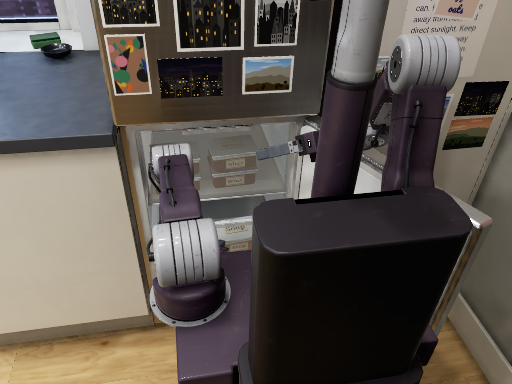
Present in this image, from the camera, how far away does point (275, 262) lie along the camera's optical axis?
0.413 metres

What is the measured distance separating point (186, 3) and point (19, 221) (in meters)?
0.766

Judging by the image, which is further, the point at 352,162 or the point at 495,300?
the point at 495,300

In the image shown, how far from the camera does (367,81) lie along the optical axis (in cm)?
42.9

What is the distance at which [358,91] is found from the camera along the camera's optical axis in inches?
16.85

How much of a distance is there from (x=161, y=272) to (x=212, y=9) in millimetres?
592

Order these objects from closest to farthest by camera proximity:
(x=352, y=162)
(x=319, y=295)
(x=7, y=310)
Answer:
1. (x=319, y=295)
2. (x=352, y=162)
3. (x=7, y=310)

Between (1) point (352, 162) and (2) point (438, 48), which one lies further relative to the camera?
(2) point (438, 48)

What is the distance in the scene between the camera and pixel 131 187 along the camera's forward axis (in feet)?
4.122

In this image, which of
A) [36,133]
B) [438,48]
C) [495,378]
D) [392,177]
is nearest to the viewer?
[438,48]

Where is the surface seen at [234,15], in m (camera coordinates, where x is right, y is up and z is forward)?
(-0.048, 0.392, 0.953)

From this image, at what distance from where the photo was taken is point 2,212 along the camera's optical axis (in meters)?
1.179

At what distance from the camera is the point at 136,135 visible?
117.2 cm

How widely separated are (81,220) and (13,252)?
234mm

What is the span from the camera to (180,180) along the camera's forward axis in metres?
0.816

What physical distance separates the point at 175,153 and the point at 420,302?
0.589 meters

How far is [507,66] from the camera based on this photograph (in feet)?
4.076

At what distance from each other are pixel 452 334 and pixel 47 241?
151.9 centimetres

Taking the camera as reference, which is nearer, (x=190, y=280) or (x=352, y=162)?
(x=352, y=162)

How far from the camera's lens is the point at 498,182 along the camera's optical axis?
4.705ft

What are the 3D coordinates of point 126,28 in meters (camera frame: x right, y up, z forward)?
(-0.281, 0.354, 0.930)

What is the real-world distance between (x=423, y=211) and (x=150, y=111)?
77.2 centimetres

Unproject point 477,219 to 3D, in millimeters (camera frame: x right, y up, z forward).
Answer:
(435, -54, 842)
